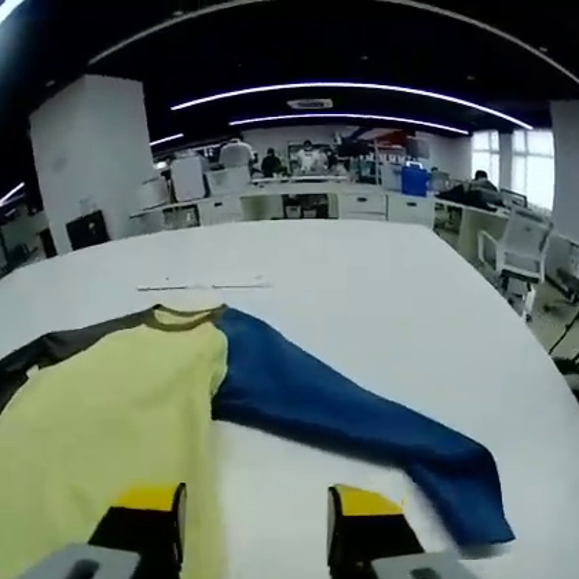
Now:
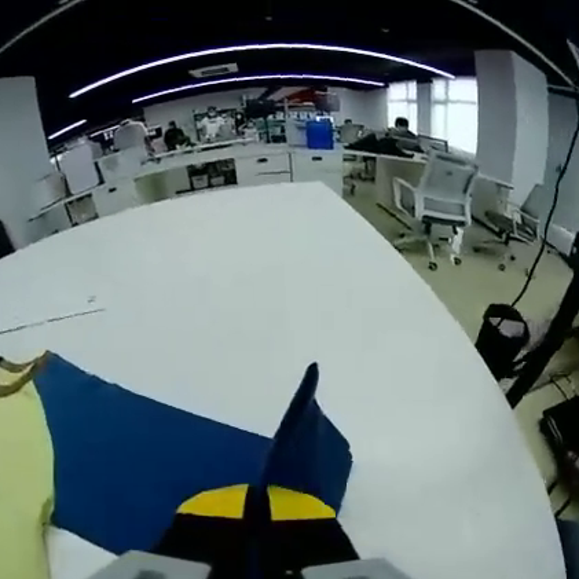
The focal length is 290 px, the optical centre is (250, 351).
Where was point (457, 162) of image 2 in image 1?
[535, 219]
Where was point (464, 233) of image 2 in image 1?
[537, 290]
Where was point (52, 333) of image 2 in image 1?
[218, 295]
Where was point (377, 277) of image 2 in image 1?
[479, 300]
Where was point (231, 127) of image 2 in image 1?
[324, 162]
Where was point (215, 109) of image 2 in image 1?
[310, 143]
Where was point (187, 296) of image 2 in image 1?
[343, 289]
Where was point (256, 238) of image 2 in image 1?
[385, 260]
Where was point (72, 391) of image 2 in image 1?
[259, 333]
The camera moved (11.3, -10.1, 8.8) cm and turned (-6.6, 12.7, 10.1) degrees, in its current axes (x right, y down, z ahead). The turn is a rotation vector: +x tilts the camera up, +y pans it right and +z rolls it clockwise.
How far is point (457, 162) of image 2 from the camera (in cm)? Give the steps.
In image 1: (535, 219)
Lens distortion: too large to triangulate
Depth: about 132.2 cm
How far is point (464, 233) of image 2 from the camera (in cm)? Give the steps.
In image 1: (537, 290)
Lens distortion: too large to triangulate
Depth: about 235.8 cm
